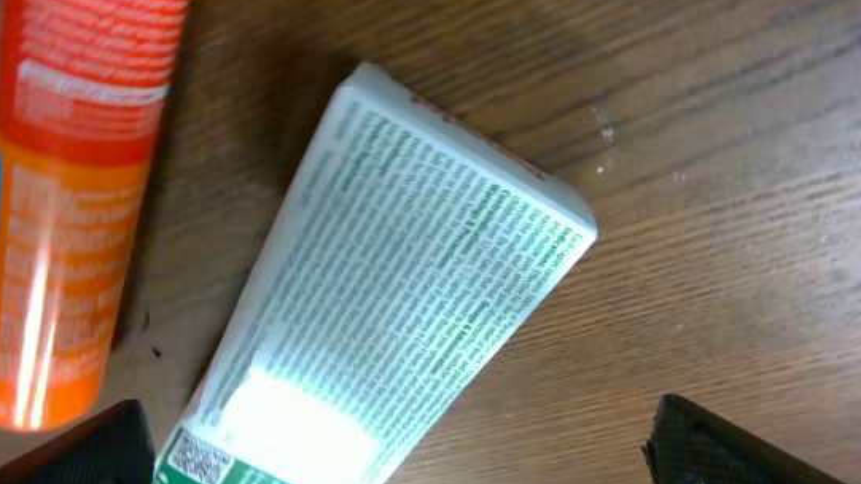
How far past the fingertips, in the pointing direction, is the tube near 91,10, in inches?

0.6 in.

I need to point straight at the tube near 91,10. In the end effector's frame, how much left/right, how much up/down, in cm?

4.8 cm left and 7.0 cm up.

